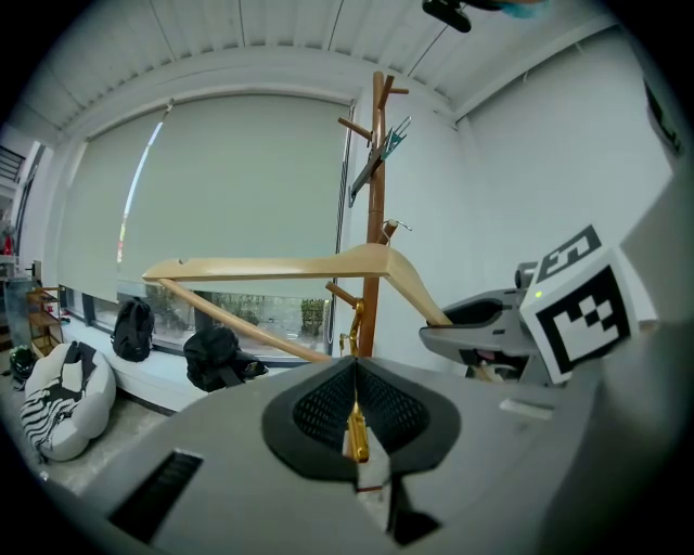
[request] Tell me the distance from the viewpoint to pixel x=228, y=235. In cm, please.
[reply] 86.5 cm
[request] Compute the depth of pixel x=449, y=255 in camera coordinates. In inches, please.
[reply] 41.4 in
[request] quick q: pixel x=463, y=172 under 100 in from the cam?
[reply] yes
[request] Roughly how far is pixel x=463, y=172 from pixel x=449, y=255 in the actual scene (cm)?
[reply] 79.6 cm
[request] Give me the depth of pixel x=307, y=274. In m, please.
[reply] 0.131 m
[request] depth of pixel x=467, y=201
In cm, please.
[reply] 110.5 cm
